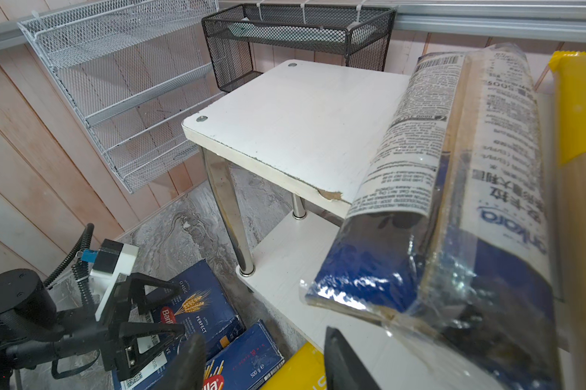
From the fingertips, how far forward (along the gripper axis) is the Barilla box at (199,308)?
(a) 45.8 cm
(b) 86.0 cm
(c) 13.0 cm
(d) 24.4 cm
d

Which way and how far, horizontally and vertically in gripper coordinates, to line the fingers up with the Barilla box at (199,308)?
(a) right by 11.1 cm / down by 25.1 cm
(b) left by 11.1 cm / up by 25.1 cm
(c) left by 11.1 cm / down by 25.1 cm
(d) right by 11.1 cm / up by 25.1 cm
c

